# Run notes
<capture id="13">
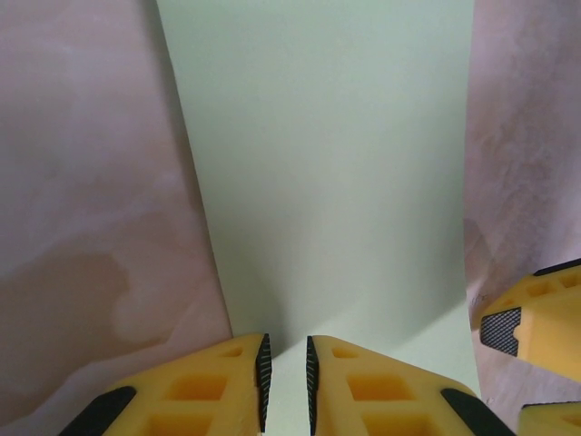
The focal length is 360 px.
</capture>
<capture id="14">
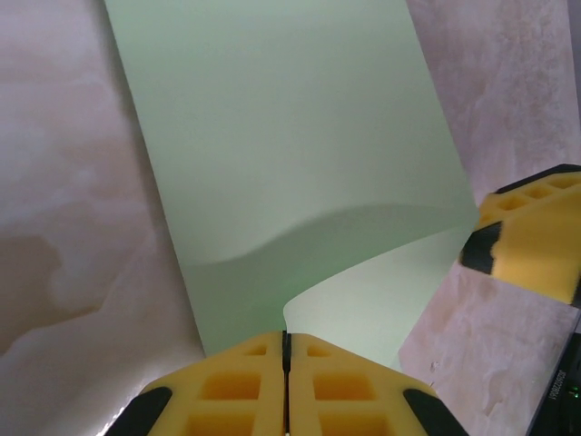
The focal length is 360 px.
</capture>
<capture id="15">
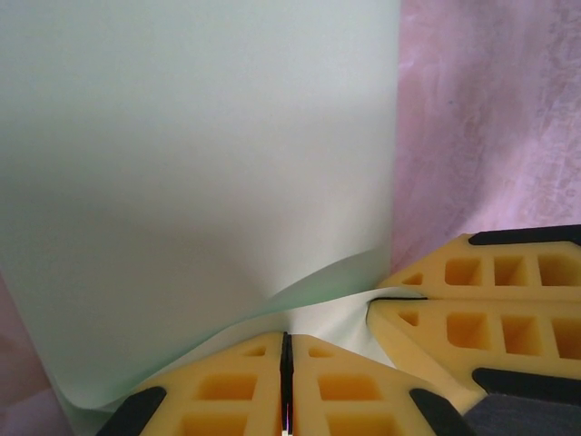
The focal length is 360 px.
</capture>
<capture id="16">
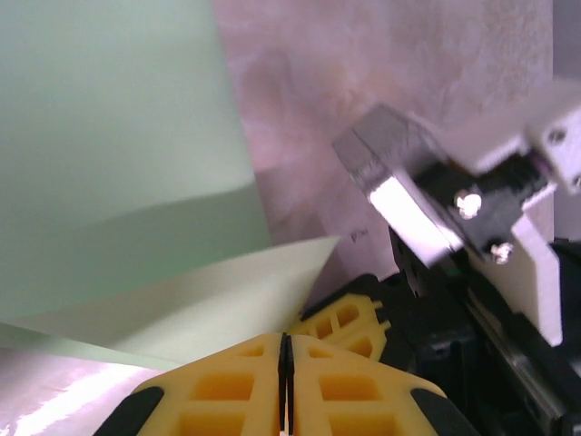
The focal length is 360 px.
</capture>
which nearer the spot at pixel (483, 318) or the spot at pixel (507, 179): the spot at pixel (507, 179)
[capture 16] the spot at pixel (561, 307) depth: 12 cm
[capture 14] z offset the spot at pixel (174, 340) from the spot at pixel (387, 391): 5 cm
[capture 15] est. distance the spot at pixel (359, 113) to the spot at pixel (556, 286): 8 cm
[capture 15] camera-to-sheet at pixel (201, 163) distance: 7 cm
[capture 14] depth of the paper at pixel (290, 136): 12 cm
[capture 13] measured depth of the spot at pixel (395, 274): 12 cm
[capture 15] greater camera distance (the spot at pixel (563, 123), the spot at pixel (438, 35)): the spot at pixel (563, 123)
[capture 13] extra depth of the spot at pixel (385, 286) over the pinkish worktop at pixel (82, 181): 5 cm
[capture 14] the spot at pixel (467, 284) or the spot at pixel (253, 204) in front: the spot at pixel (253, 204)
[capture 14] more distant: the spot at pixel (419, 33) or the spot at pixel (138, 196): the spot at pixel (419, 33)
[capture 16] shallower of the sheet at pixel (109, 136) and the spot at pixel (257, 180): the sheet at pixel (109, 136)
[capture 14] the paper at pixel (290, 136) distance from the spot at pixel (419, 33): 13 cm
